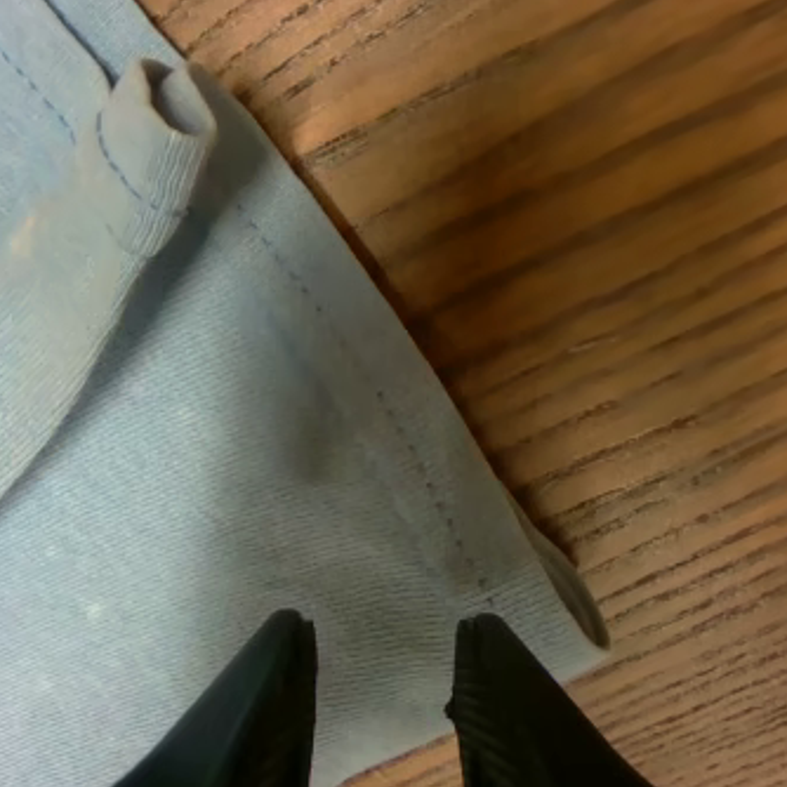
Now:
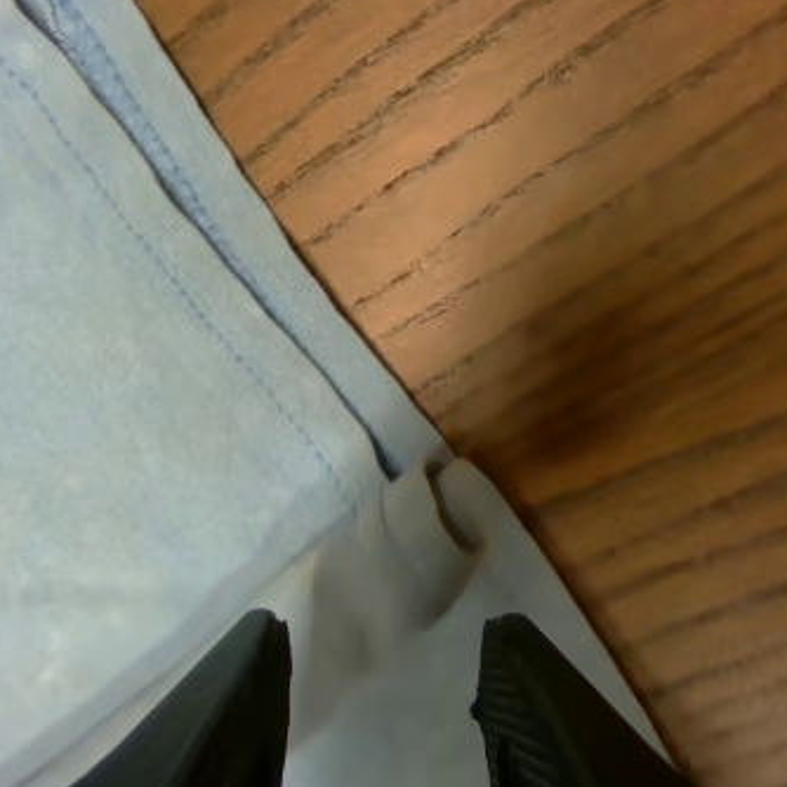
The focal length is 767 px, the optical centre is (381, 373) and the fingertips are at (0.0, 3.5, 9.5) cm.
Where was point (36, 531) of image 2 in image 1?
out of view
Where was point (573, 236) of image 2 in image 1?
out of view
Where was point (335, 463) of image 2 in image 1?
[68, 110]
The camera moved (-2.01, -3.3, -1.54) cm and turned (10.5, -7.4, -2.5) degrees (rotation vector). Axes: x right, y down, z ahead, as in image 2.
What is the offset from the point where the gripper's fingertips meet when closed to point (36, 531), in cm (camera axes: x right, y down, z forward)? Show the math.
Match in image 1: out of view, so can't triangulate
Depth by eye ≈ 14.6 cm
Right of the camera = (x − centre x) × depth ÷ focal length = (36 − 381) × 14.6 ÷ 767 = -6.6 cm
Down from the camera = (y − centre y) × depth ÷ focal length = (531 − 373) × 14.6 ÷ 767 = 3.0 cm
Offset = (right, down, depth) − fingertips = (-6.6, 3.0, 14.6) − (0.0, 3.5, 9.5) = (-6.6, -0.5, 5.1) cm
Between the fingers? no
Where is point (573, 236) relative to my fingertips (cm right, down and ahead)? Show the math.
Match in image 1: out of view, so can't triangulate
Depth by eye ≈ 12.0 cm
Right of the camera = (x − centre x) × depth ÷ focal length = (573 − 381) × 12.0 ÷ 767 = 3.0 cm
Down from the camera = (y − centre y) × depth ÷ focal length = (236 − 373) × 12.0 ÷ 767 = -2.1 cm
Offset = (right, down, depth) − fingertips = (3.0, -2.1, 12.0) − (0.0, 3.5, 9.5) = (3.0, -5.6, 2.5) cm
Between the fingers? no
